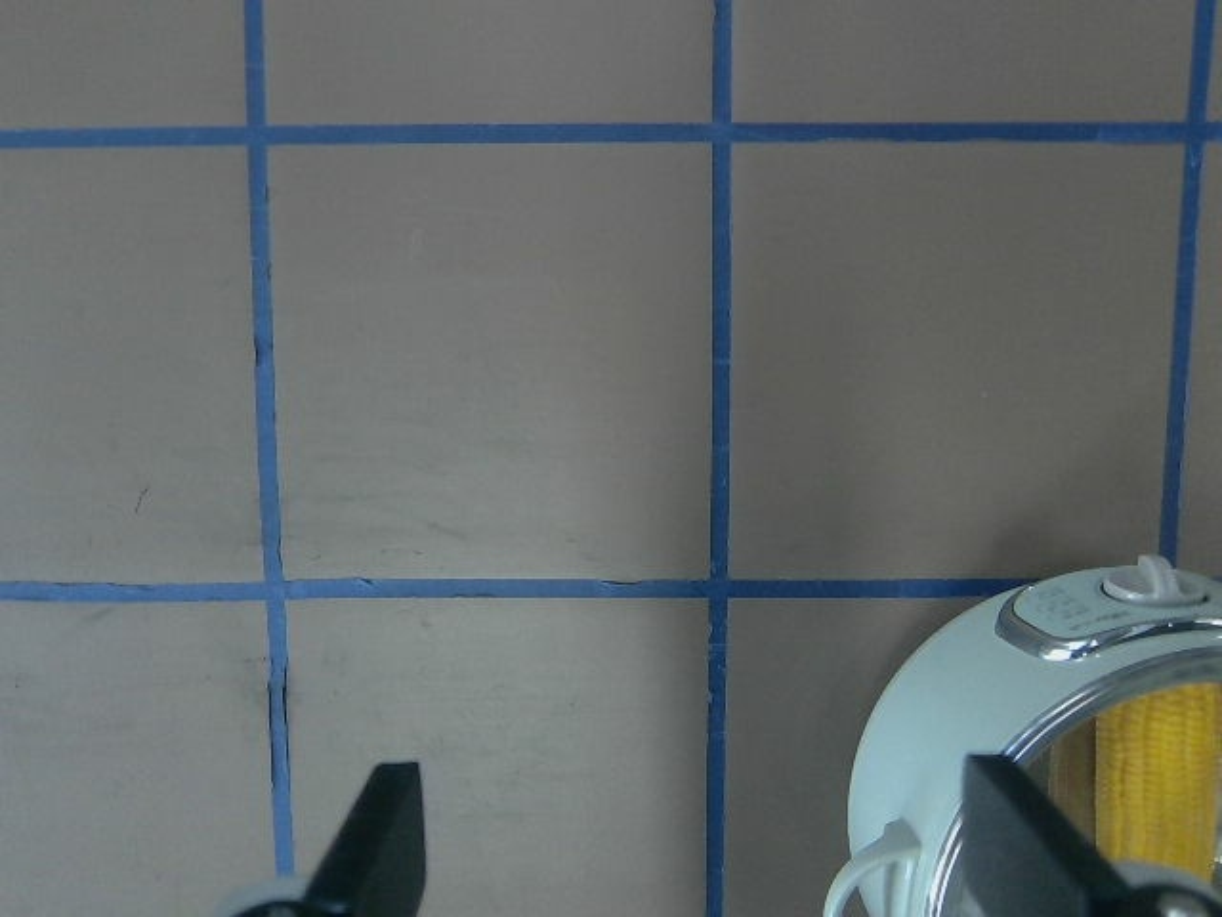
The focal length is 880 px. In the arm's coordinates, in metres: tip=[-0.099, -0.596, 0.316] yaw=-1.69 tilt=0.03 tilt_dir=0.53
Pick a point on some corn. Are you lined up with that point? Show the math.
Corn: at (1156, 744)
Spot straight below the gripper: (650, 520)
Offset right in the image ≈ 0.220 m
Offset up in the image ≈ -0.087 m
Image right, in the arm's axes = (cos(yaw), sin(yaw)) = (cos(-1.69), sin(-1.69)) = (-0.119, -0.993)
Image up, in the arm's axes = (-sin(yaw), cos(yaw)) = (0.993, -0.119)
Move = offset right · image right + offset up · image up = 0.220 · (-0.119, -0.993) + (-0.087) · (0.993, -0.119) = (-0.113, -0.208) m
Goal = tip + move = (-0.099, -0.596) + (-0.113, -0.208) = (-0.212, -0.804) m
Distance to move = √((-0.113)² + (-0.208)²) = 0.237 m
Lined up (within 0.02 m)? 0.237 ≥ 0.02, so no
